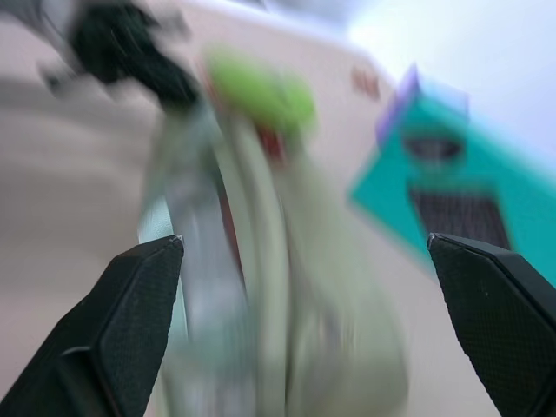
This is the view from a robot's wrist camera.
What's the distance from my viewpoint to the spot at pixel 438,175?
=> 361 mm.
Between the spot at pixel 438,175 and the spot at pixel 151,35, what's the distance?
=> 301 mm.
Roughly how far is the spot at pixel 129,56 from the spot at pixel 132,348 in the actual scene?
=> 222 mm.
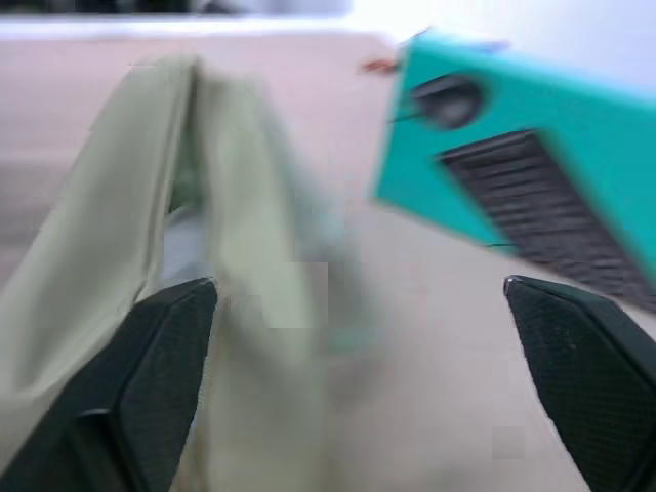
What's the distance from my viewpoint to the spot at pixel 482,113?
=> 321 mm.
Between the spot at pixel 165,342 and the spot at pixel 129,364, what's the distance?
=> 9 mm.
Roughly how far is the spot at pixel 529,151 from the spot at pixel 542,315 in the actual scene?
=> 277 mm.
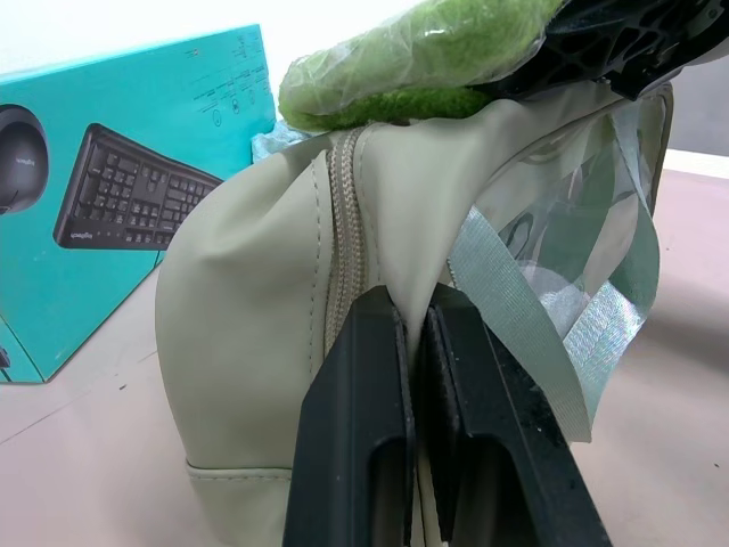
What's the distance from my viewpoint to the zipper track at 341,229?
=> 99 mm.
Between the zipper track at 341,229 and the spot at pixel 85,506, what's the distance?
=> 190 mm.
Roughly how far is the spot at pixel 50,451 from the spot at pixel 620,458 in the actual scene?
=> 277 mm.
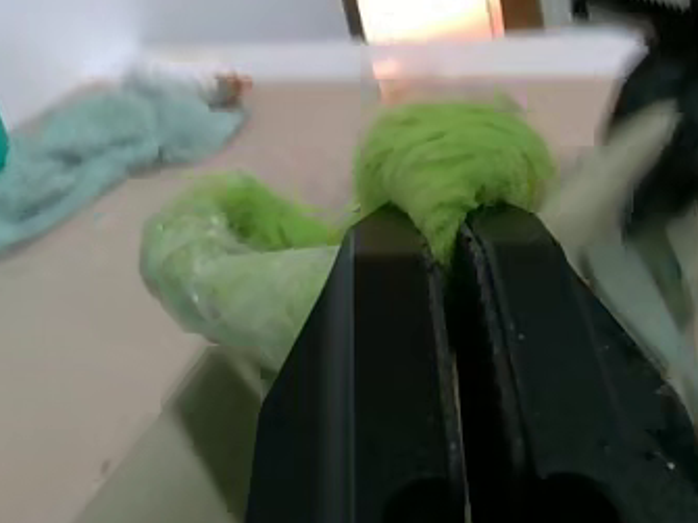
What's the distance from my viewpoint to the keychain at 449,153?
=> 90 mm.
Between the spot at pixel 513,136 and the keychain at 449,153, what's the distance?
=> 9 mm.
Roughly how far is the spot at pixel 536,365 from the spot at pixel 59,80 in the actual scene?
=> 755 mm.
